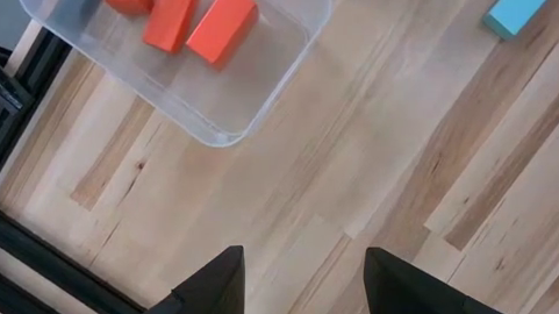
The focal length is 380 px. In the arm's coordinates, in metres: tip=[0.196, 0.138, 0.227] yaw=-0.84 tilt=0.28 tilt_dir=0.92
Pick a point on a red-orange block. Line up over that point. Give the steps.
Red-orange block: pixel (229, 19)
Going straight down, the gripper lands at: (306, 202)
Gap right in the image ≈ -0.062 m
Gap up in the image ≈ 0.152 m
Image right, in the arm's axes = (cos(yaw), sin(yaw)) = (cos(-0.84), sin(-0.84)) = (0.667, -0.745)
Image up, in the arm's axes = (-sin(yaw), cos(yaw)) = (0.745, 0.667)
Move = gap right × image right + gap up × image up = -0.062 × (0.667, -0.745) + 0.152 × (0.745, 0.667) = (0.072, 0.148) m
New position = tip + move = (0.196, 0.138) + (0.072, 0.148) = (0.268, 0.286) m
Length of the move = √(0.072² + 0.148²) = 0.165 m
Lined up before moving (within 0.02 m)? 0.165 ≥ 0.02, so no
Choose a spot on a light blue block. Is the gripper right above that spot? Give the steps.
Light blue block: pixel (511, 11)
Going straight down, the gripper lands at: (306, 202)
Gap right in the image ≈ 0.172 m
Gap up in the image ≈ 0.161 m
Image right, in the arm's axes = (cos(yaw), sin(yaw)) = (cos(-0.84), sin(-0.84)) = (0.667, -0.745)
Image up, in the arm's axes = (-sin(yaw), cos(yaw)) = (0.745, 0.667)
Move = gap right × image right + gap up × image up = 0.172 × (0.667, -0.745) + 0.161 × (0.745, 0.667) = (0.235, -0.021) m
New position = tip + move = (0.196, 0.138) + (0.235, -0.021) = (0.431, 0.117) m
Length of the move = √(0.235² + (-0.021)²) = 0.236 m
Lined up (within 0.02 m)? 0.236 ≥ 0.02, so no
